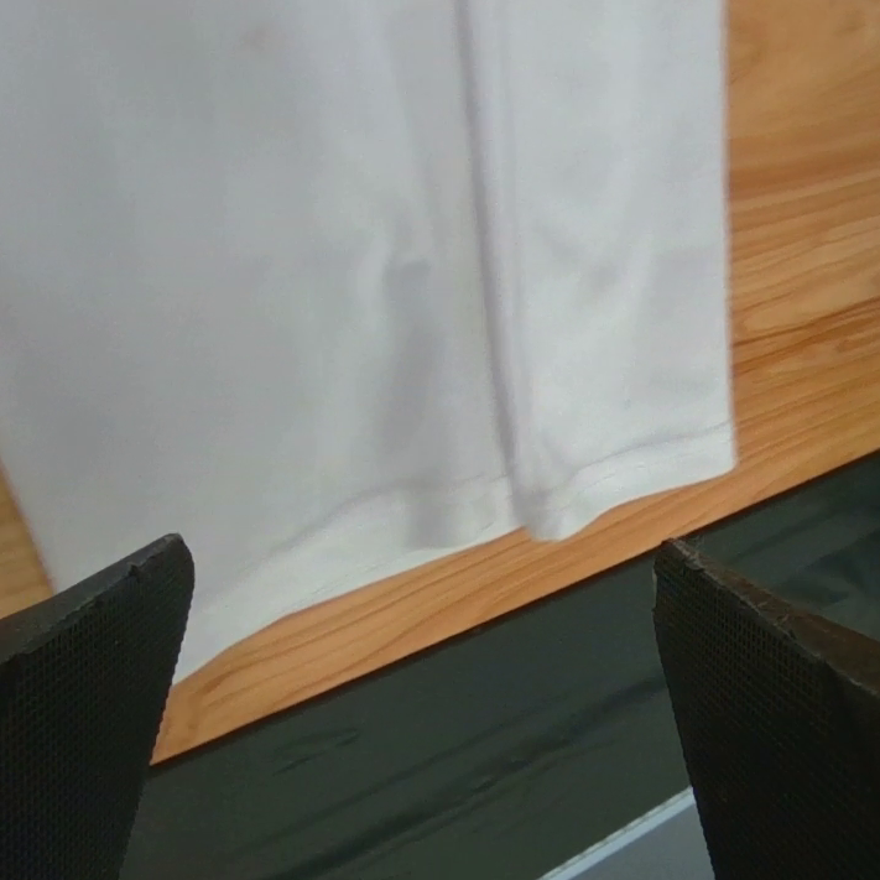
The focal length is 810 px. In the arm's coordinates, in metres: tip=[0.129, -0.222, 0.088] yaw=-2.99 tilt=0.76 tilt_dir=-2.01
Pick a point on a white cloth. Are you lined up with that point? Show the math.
White cloth: at (317, 230)
Spot straight below the gripper: (280, 452)
Offset right in the image ≈ 0.011 m
Offset up in the image ≈ 0.059 m
Image right, in the arm's axes = (cos(yaw), sin(yaw)) = (cos(-2.99), sin(-2.99)) = (-0.989, -0.151)
Image up, in the arm's axes = (-sin(yaw), cos(yaw)) = (0.151, -0.989)
Move = offset right × image right + offset up × image up = 0.011 × (-0.989, -0.151) + 0.059 × (0.151, -0.989) = (-0.002, -0.060) m
Target = tip + move = (0.129, -0.222) + (-0.002, -0.060) = (0.127, -0.282) m
Length of the move = √((-0.002)² + (-0.060)²) = 0.060 m
Lined up (within 0.02 m)? 0.060 ≥ 0.02, so no
